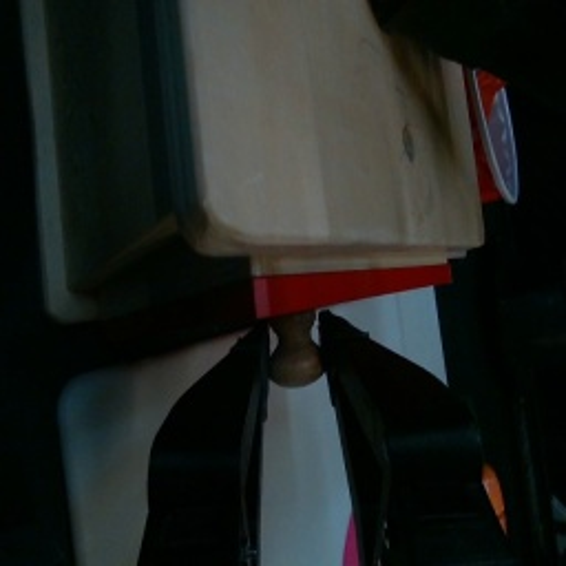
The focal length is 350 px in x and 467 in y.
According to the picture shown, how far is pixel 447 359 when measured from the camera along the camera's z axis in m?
0.357

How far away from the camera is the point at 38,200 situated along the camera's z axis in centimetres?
11.7

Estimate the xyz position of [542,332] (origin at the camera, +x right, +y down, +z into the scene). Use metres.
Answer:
(0.342, 0.049, 0.449)

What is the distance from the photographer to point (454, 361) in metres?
0.371

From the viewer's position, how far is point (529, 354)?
46.8cm

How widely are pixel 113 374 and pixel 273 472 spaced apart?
0.087m

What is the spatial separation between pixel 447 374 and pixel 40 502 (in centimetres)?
34.7

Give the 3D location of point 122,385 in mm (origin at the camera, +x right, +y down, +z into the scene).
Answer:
(-62, 30, 133)

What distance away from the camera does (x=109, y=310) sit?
125mm

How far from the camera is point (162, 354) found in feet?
0.478

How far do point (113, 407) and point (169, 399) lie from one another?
0.022 meters

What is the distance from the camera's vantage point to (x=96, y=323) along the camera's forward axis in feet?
0.425

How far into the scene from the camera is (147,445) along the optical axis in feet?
0.450

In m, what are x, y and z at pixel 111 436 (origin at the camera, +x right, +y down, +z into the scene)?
(-0.064, 0.043, 0.129)

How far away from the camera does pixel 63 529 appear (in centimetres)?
11.7

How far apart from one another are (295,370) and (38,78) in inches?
4.51

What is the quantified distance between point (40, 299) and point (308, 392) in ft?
0.440
